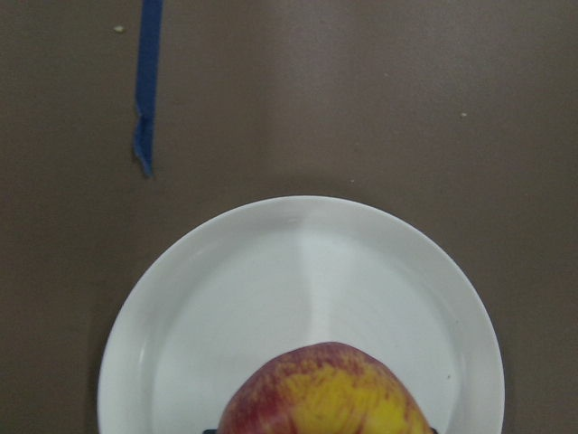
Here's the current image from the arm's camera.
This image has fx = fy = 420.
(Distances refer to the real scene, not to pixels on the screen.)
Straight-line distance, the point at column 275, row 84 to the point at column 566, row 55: 6 inches.
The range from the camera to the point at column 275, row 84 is 8 inches.
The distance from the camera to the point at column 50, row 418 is 8 inches.
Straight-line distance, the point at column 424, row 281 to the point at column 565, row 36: 6 inches.
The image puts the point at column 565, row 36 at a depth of 9 inches.
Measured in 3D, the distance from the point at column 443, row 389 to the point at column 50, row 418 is 7 inches.
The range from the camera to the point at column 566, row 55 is 9 inches.
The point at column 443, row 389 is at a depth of 8 inches.
